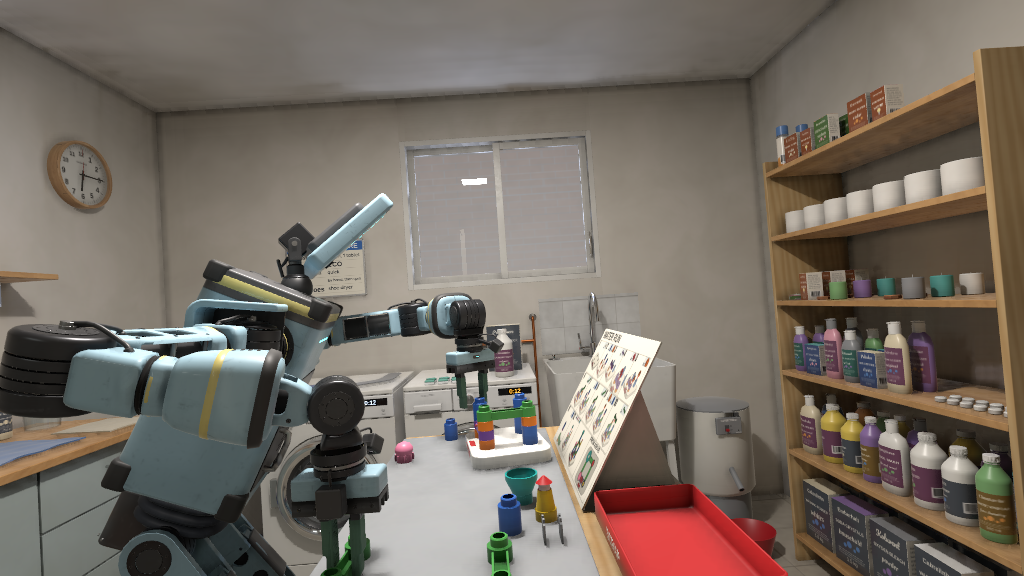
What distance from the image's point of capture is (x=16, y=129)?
197.3cm

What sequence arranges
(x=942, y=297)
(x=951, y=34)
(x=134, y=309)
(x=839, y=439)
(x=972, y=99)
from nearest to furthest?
(x=972, y=99), (x=942, y=297), (x=951, y=34), (x=839, y=439), (x=134, y=309)

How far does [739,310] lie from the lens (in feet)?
9.39

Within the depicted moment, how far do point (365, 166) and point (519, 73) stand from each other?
3.272ft

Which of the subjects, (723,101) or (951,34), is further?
(723,101)

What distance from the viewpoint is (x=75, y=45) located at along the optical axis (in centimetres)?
209.8

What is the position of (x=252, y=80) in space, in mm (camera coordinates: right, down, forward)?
(-1308, -1046, 2514)

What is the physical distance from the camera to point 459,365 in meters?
1.15

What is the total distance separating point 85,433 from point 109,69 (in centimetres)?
167.8

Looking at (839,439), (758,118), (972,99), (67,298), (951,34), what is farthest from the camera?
(758,118)

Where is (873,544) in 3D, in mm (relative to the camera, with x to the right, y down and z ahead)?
(1263, 896, 1742)

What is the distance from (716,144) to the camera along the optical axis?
9.470ft

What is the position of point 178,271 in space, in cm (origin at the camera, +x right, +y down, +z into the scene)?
(-186.4, -9.2, 278.7)

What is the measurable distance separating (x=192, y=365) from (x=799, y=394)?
229.7 centimetres

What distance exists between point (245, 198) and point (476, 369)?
89.42 inches

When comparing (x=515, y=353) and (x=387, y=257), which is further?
(x=387, y=257)

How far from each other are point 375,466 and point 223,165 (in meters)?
2.75

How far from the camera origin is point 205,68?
2.36m

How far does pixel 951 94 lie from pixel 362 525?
1.71 meters

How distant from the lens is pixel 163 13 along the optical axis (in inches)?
75.76

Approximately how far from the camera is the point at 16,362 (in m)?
0.53

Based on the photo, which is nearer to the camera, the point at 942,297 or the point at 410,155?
the point at 942,297

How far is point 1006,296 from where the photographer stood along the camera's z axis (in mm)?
1191
